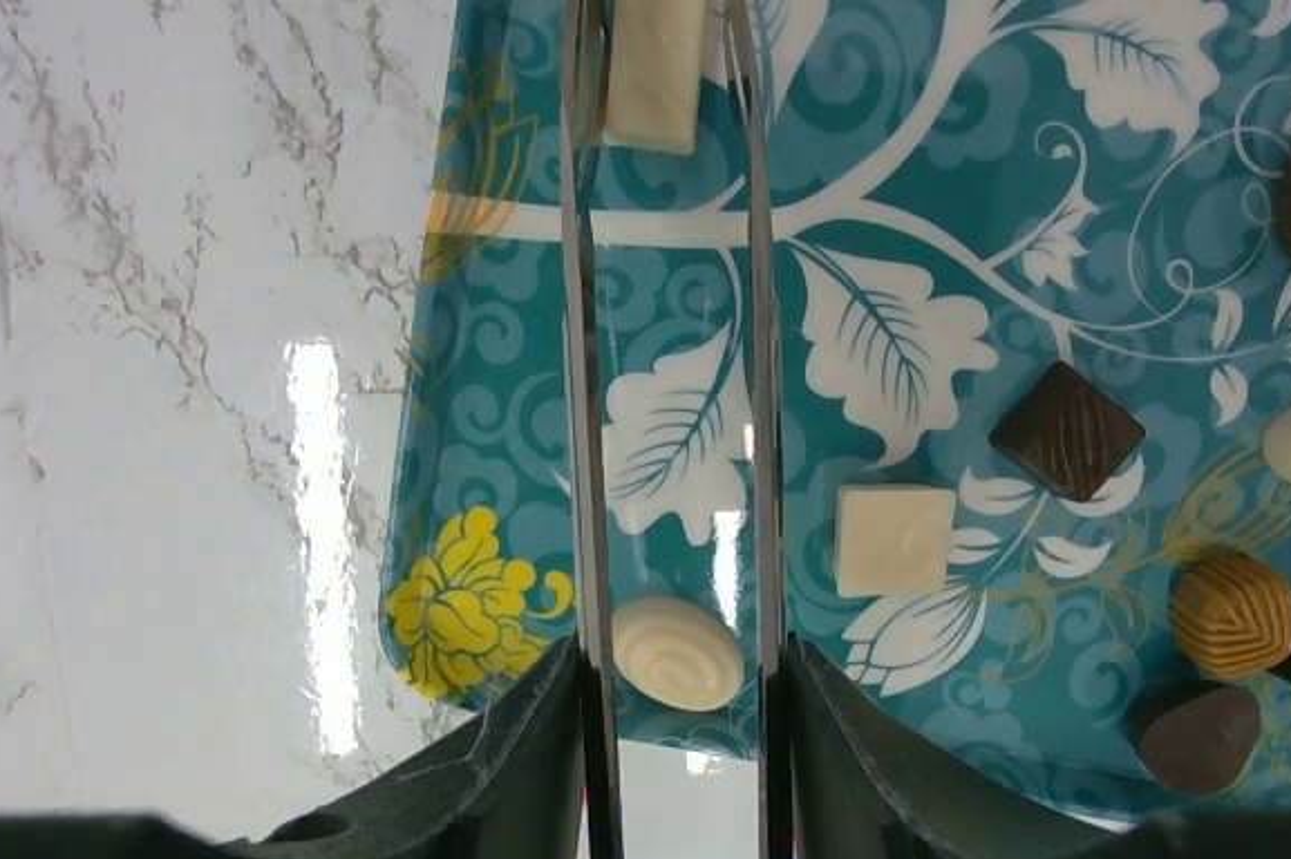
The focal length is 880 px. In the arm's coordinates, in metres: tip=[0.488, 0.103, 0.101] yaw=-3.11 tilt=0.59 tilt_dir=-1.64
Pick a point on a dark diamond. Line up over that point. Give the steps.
Dark diamond: at (1070, 428)
Where the gripper would land: (663, 535)
Offset right in the image ≈ 0.098 m
Offset up in the image ≈ 0.029 m
Image right, in the arm's axes = (cos(yaw), sin(yaw)) = (cos(-3.11), sin(-3.11)) = (-1.000, -0.032)
Image up, in the arm's axes = (-sin(yaw), cos(yaw)) = (0.032, -1.000)
Move = offset right * image right + offset up * image up = 0.098 * (-1.000, -0.032) + 0.029 * (0.032, -1.000) = (-0.097, -0.032) m
Target = tip + move = (0.488, 0.103) + (-0.097, -0.032) = (0.391, 0.071) m
Distance to move = sqrt((-0.097)^2 + (-0.032)^2) = 0.102 m
Lined up to begin with (within 0.02 m)? 0.102 >= 0.02, so no
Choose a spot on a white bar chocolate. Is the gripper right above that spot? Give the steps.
White bar chocolate: at (652, 88)
Where the gripper would land: (663, 535)
Offset right in the image ≈ -0.002 m
Offset up in the image ≈ 0.103 m
Image right, in the arm's axes = (cos(yaw), sin(yaw)) = (cos(-3.11), sin(-3.11)) = (-1.000, -0.032)
Image up, in the arm's axes = (-sin(yaw), cos(yaw)) = (0.032, -1.000)
Move = offset right * image right + offset up * image up = -0.002 * (-1.000, -0.032) + 0.103 * (0.032, -1.000) = (0.005, -0.103) m
Target = tip + move = (0.488, 0.103) + (0.005, -0.103) = (0.493, 0.000) m
Distance to move = sqrt(0.005^2 + (-0.103)^2) = 0.103 m
Lined up (within 0.02 m)? 0.103 >= 0.02, so no
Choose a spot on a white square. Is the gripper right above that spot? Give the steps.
White square: at (891, 540)
Where the gripper would land: (663, 535)
Offset right in the image ≈ 0.054 m
Offset up in the image ≈ 0.003 m
Image right, in the arm's axes = (cos(yaw), sin(yaw)) = (cos(-3.11), sin(-3.11)) = (-1.000, -0.032)
Image up, in the arm's axes = (-sin(yaw), cos(yaw)) = (0.032, -1.000)
Move = offset right * image right + offset up * image up = 0.054 * (-1.000, -0.032) + 0.003 * (0.032, -1.000) = (-0.054, -0.005) m
Target = tip + move = (0.488, 0.103) + (-0.054, -0.005) = (0.434, 0.098) m
Distance to move = sqrt((-0.054)^2 + (-0.005)^2) = 0.054 m
Lined up (within 0.02 m)? 0.054 >= 0.02, so no
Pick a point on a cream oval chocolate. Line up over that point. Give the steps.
Cream oval chocolate: at (681, 654)
Where the gripper would land: (663, 535)
Offset right in the image ≈ 0.004 m
Offset up in the image ≈ -0.029 m
Image right, in the arm's axes = (cos(yaw), sin(yaw)) = (cos(-3.11), sin(-3.11)) = (-1.000, -0.032)
Image up, in the arm's axes = (-sin(yaw), cos(yaw)) = (0.032, -1.000)
Move = offset right * image right + offset up * image up = 0.004 * (-1.000, -0.032) + (-0.029) * (0.032, -1.000) = (-0.005, 0.029) m
Target = tip + move = (0.488, 0.103) + (-0.005, 0.029) = (0.483, 0.132) m
Distance to move = sqrt((-0.005)^2 + 0.029^2) = 0.029 m
Lined up to begin with (within 0.02 m)? 0.029 >= 0.02, so no
